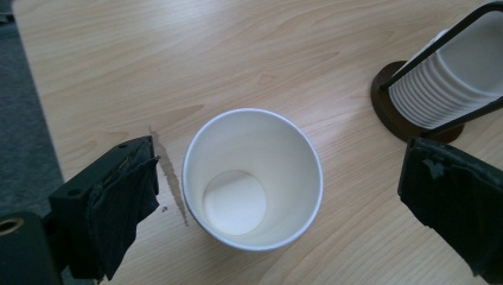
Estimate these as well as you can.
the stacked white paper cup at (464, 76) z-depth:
0.21 m
